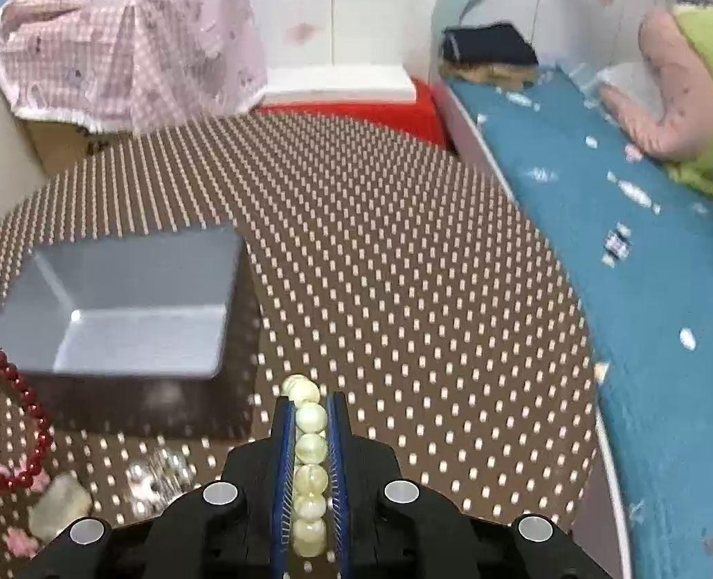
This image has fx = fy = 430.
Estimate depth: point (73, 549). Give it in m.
About 0.049 m from the camera.

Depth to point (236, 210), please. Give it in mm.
The camera is 345 mm from point (236, 210).

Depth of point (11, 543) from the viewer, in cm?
Maybe 14.8 cm.

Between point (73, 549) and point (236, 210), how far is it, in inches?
roughly 12.6 in

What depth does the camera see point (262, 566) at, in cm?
About 5.9 cm.

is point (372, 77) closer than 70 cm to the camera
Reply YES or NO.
NO

